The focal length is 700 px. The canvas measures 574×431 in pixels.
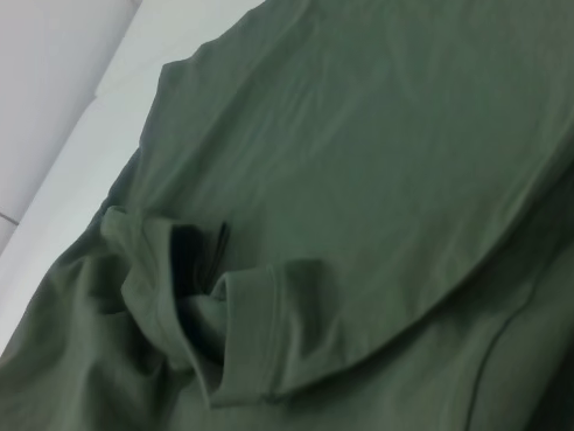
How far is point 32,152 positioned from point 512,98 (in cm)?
78.7

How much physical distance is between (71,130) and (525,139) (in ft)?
2.664

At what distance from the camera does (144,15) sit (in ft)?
3.310

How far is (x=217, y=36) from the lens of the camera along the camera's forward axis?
69.1 cm

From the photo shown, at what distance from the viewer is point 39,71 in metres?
0.980

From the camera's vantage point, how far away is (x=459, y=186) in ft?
1.023

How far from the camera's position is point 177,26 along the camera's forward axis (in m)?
0.830

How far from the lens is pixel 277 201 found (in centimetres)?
41.7

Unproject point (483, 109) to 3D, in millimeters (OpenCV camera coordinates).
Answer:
(90, -49, 329)

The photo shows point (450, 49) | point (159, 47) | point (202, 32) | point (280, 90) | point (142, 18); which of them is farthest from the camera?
point (142, 18)

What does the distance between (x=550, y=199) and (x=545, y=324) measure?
0.167 ft

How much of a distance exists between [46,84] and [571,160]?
2.806 ft

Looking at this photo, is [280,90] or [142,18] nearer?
[280,90]

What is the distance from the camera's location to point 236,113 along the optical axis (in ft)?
1.684

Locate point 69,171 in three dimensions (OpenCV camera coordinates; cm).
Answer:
(-26.5, -5.4, 86.3)

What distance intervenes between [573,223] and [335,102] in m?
0.199

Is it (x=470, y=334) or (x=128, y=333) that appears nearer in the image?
(x=470, y=334)

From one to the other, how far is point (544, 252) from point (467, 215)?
41 millimetres

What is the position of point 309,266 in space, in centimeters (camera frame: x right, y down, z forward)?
(1.1, 2.5, 34.9)

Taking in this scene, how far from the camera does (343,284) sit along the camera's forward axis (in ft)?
1.087

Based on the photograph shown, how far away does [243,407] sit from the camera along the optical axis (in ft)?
1.121

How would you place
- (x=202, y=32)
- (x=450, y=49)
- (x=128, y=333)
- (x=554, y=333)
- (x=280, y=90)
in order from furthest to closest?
(x=202, y=32)
(x=280, y=90)
(x=128, y=333)
(x=450, y=49)
(x=554, y=333)
